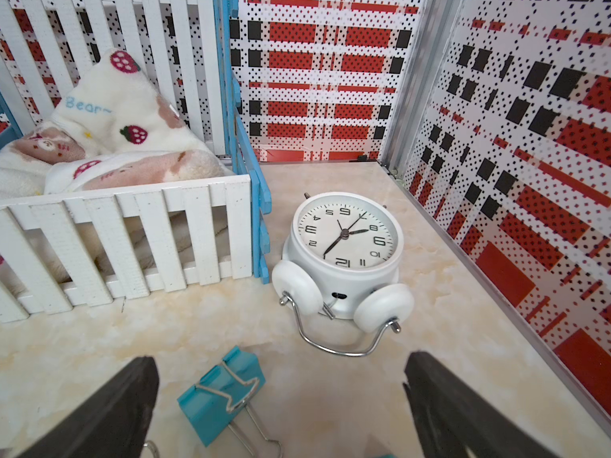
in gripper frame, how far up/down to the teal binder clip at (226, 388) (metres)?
The up/down offset of the teal binder clip at (226, 388) from the tool axis, in the end effector's frame, is 0.077 metres down.

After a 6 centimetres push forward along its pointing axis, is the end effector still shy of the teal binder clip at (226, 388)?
No

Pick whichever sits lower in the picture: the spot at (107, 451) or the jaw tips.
In the picture, the spot at (107, 451) appears lower than the jaw tips.

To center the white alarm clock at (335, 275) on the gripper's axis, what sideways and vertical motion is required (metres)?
It's 0.045 metres right and 0.043 metres down in the gripper's frame.

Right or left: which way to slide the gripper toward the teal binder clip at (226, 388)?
Left, that's it.

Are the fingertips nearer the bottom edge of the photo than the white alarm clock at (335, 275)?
Yes.

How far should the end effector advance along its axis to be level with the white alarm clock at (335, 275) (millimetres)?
Estimated 112 millimetres.

